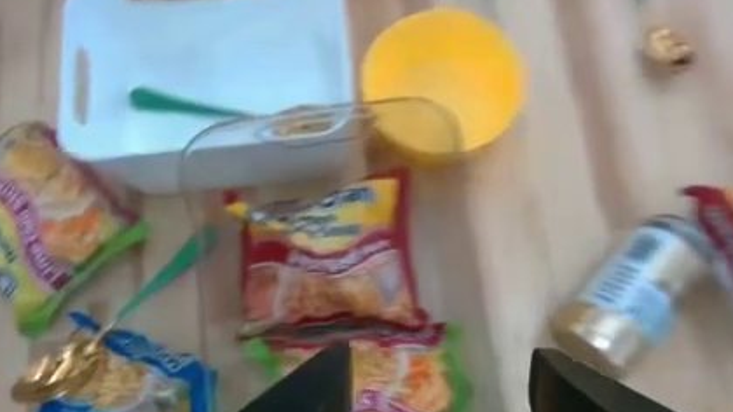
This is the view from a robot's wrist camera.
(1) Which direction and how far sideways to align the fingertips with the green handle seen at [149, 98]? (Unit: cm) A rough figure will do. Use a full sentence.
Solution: The off-center distance of the green handle seen at [149, 98] from the gripper centerline is 21 centimetres to the left.
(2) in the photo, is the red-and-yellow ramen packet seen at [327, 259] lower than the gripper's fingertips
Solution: No.
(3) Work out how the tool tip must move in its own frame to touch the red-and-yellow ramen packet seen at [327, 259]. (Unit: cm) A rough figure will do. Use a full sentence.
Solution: The gripper should go 5 centimetres to the left, 6 centimetres down and 25 centimetres forward.
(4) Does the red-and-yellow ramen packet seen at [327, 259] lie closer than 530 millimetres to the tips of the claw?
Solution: yes
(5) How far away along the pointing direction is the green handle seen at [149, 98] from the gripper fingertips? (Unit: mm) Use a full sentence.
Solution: In the pointing direction, the distance still to close between the jaws and the green handle seen at [149, 98] is 381 millimetres.
